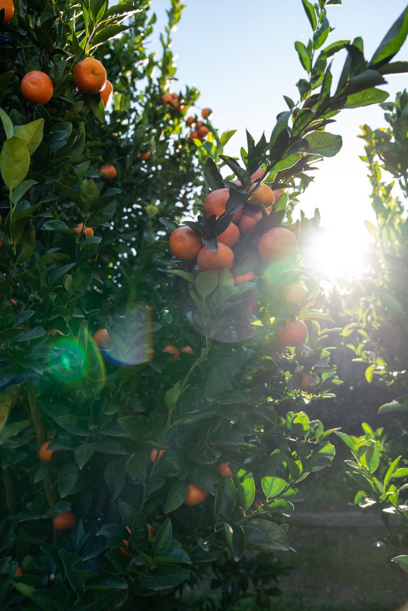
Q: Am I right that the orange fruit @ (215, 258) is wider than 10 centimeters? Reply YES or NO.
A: NO
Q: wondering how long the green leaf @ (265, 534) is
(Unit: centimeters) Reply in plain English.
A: close to 8.6 centimeters
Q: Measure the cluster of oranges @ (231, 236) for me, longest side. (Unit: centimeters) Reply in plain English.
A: It comes to about 28.8 centimeters.
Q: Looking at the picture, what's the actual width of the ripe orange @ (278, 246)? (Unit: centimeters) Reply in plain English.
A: The ripe orange @ (278, 246): about 6.3 centimeters.
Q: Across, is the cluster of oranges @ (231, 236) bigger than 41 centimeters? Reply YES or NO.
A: NO
